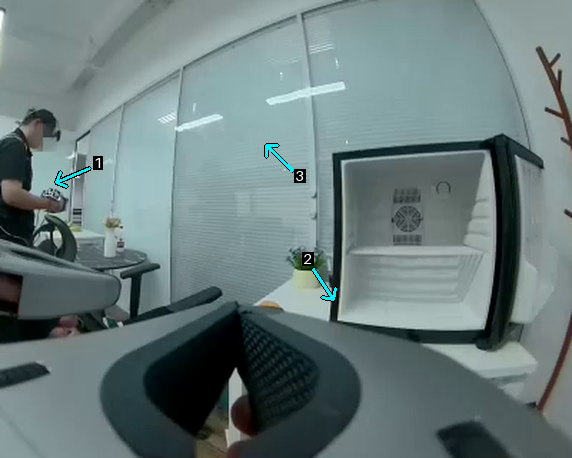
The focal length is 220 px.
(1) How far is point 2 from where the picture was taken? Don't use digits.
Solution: fifty-eight centimetres
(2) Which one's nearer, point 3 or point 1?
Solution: point 3
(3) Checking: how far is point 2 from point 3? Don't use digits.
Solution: ninety-three centimetres
